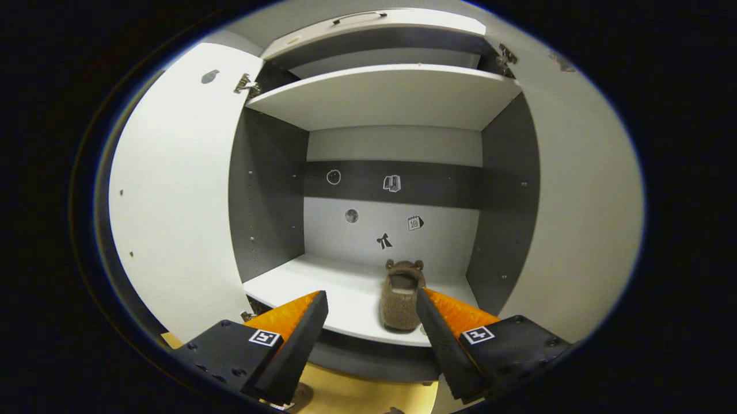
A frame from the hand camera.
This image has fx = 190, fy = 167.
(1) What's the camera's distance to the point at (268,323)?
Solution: 7.9 centimeters
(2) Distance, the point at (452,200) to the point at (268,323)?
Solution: 43.9 centimeters
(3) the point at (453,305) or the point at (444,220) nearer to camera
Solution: the point at (453,305)
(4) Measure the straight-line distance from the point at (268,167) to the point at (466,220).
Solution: 50.1 centimeters
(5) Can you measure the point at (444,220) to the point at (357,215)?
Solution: 22.5 centimeters
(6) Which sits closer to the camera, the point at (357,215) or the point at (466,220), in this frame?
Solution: the point at (466,220)
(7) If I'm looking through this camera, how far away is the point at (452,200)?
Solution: 41.3 centimeters
